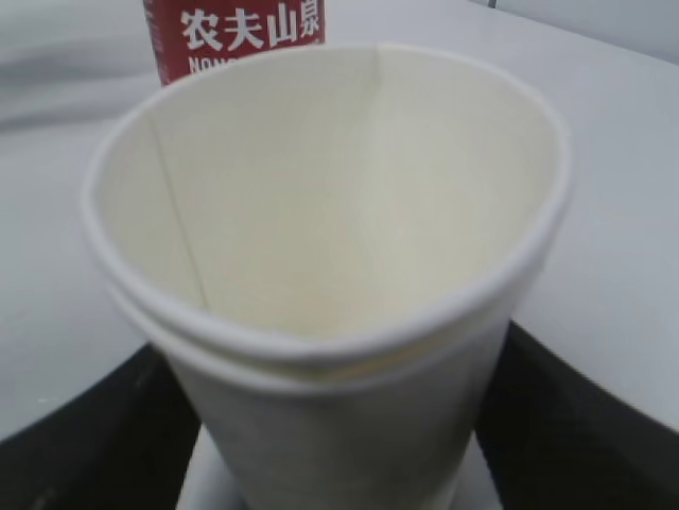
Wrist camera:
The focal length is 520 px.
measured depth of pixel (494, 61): 347 mm
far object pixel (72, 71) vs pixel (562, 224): pixel (72, 71)
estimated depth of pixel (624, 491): 61 mm
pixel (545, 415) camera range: 83 mm
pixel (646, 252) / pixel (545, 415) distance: 134 mm
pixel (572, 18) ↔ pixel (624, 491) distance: 411 mm
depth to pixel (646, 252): 190 mm
